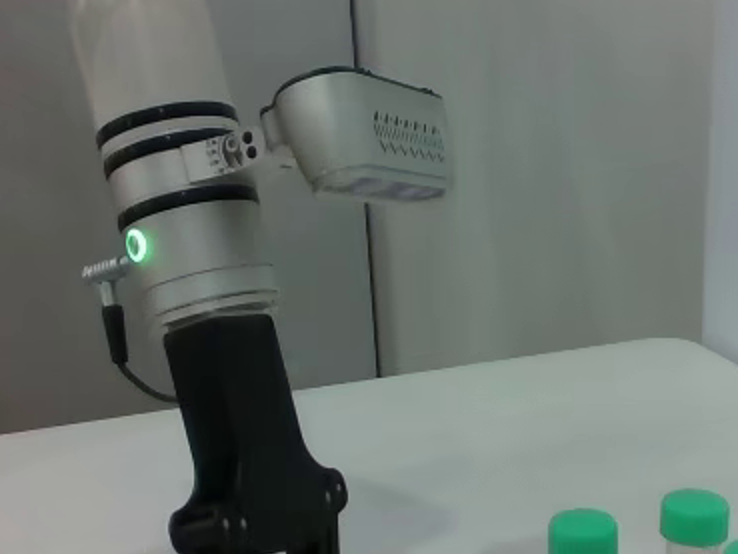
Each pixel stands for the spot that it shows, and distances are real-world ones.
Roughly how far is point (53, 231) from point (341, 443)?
1547mm

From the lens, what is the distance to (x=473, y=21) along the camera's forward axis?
164.0 centimetres

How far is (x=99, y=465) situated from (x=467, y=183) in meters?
1.064

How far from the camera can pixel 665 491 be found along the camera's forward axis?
66.6 centimetres

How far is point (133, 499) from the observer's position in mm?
688

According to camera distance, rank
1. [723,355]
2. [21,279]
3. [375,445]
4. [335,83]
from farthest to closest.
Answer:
[21,279] → [723,355] → [375,445] → [335,83]

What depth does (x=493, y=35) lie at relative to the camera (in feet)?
5.169

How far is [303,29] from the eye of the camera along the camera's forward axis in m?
2.183

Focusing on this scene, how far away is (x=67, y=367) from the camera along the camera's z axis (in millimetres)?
2276

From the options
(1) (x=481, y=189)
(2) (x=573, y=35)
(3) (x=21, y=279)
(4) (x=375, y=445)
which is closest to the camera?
(4) (x=375, y=445)

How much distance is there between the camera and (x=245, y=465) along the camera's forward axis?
46.9 centimetres

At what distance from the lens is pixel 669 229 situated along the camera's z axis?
3.919ft

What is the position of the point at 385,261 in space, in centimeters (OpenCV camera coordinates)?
(2.9, -2.9, 218.8)

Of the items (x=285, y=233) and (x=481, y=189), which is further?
(x=285, y=233)

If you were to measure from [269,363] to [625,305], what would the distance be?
878mm

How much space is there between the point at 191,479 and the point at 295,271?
1.578 metres

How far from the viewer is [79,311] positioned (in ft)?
7.367

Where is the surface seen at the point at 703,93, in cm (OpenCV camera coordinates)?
(30.7, -16.9, 111.1)

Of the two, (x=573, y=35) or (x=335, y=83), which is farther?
(x=573, y=35)

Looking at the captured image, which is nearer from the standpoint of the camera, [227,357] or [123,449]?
[227,357]

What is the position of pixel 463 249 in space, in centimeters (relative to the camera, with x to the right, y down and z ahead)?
(13.8, -4.2, 177.9)

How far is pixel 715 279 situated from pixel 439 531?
374mm

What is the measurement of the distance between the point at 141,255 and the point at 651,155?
2.728ft
